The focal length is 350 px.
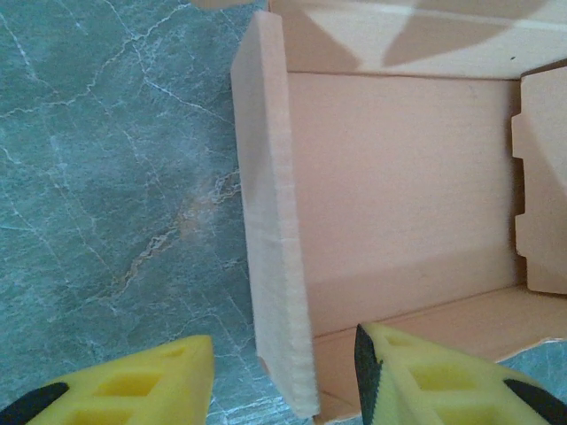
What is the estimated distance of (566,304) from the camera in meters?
0.152

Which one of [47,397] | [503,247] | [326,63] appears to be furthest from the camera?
[503,247]

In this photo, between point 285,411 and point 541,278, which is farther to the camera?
point 541,278

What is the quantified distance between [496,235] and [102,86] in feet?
0.567

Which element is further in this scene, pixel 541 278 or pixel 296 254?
pixel 541 278

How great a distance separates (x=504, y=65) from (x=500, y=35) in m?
0.033

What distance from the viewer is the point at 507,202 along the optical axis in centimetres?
16.4

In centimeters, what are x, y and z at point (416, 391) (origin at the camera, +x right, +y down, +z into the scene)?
(2.4, 3.2, 6.1)

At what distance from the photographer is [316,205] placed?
12.8 centimetres

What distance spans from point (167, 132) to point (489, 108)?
141 mm

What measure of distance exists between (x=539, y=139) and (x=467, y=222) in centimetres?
4.8

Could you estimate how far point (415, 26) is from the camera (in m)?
0.101

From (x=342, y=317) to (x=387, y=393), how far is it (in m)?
0.067

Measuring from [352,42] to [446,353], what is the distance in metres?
0.089

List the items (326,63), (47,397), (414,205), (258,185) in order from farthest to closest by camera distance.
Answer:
(414,205)
(326,63)
(258,185)
(47,397)

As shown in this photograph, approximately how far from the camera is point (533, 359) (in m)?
0.178

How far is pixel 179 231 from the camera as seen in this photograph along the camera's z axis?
0.115 meters

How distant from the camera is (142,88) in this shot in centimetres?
10.9

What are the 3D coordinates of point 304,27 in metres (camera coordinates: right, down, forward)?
(0.007, -0.051, 0.095)

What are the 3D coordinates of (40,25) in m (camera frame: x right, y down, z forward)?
(-0.068, -0.054, 0.099)

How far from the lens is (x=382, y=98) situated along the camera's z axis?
5.36 inches

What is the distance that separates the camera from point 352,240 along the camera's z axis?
0.135 m
